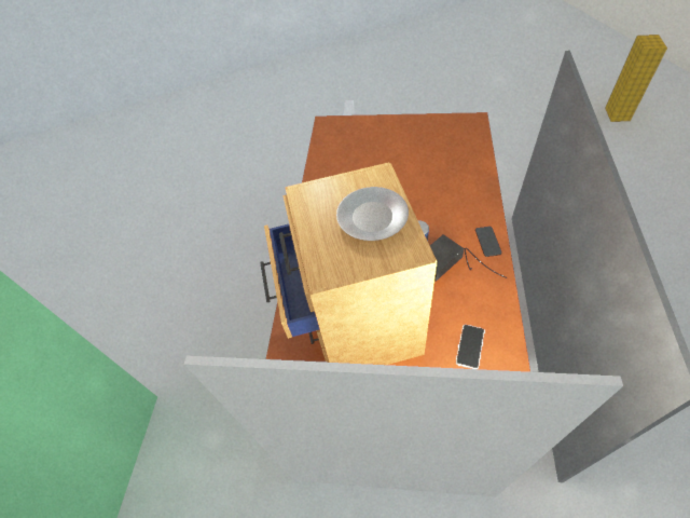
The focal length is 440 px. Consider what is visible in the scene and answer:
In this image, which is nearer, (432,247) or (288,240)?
(288,240)

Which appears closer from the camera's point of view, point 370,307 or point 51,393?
point 370,307

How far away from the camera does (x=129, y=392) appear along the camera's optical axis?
2.091 m

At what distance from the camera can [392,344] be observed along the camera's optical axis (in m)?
1.370

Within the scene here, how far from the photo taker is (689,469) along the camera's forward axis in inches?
75.89

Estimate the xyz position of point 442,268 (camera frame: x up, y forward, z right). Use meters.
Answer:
(-0.034, 1.622, 0.357)

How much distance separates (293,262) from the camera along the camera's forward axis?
4.468 ft

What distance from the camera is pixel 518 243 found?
8.777 ft

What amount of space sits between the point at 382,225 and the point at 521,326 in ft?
2.321

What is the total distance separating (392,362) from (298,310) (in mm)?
414

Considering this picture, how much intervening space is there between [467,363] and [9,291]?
4.941 feet

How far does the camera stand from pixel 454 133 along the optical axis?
2149mm

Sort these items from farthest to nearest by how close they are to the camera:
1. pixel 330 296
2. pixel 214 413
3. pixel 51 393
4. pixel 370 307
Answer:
pixel 214 413
pixel 51 393
pixel 370 307
pixel 330 296

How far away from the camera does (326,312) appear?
112.3cm

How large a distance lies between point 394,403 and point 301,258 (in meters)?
0.419

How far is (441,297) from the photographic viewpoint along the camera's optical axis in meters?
1.616

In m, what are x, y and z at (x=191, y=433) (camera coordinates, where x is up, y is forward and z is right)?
(-0.869, 2.212, -0.767)
